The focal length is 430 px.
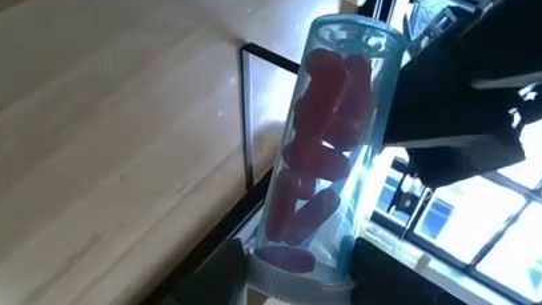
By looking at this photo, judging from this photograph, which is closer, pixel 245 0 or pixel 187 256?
pixel 245 0

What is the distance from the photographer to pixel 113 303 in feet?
1.251

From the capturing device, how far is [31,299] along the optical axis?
0.285m

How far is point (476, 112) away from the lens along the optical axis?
14.0 centimetres

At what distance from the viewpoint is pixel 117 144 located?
0.291 meters

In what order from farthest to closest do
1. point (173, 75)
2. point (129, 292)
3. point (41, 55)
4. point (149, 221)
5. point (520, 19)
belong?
point (129, 292) > point (149, 221) > point (173, 75) > point (41, 55) > point (520, 19)

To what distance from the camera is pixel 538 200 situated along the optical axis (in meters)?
2.877

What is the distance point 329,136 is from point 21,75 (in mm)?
177

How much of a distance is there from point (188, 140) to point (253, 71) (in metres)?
0.090

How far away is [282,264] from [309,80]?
0.143 feet

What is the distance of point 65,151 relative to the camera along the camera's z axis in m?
0.253

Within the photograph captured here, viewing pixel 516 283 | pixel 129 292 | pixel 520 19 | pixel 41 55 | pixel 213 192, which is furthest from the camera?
pixel 516 283

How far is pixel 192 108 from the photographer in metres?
0.345

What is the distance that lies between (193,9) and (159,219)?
184 mm

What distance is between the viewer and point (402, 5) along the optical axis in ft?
1.972

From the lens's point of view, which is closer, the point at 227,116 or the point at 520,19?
the point at 520,19

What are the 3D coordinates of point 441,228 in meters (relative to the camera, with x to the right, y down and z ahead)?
(1.375, 0.618, 3.493)

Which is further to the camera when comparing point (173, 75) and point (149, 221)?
point (149, 221)

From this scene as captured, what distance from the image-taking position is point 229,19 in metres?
0.333

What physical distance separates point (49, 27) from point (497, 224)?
3.476 metres

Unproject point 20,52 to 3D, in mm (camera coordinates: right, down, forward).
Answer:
(-119, -47, 203)

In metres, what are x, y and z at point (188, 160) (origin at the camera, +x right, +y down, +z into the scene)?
(-0.073, 0.007, 0.377)
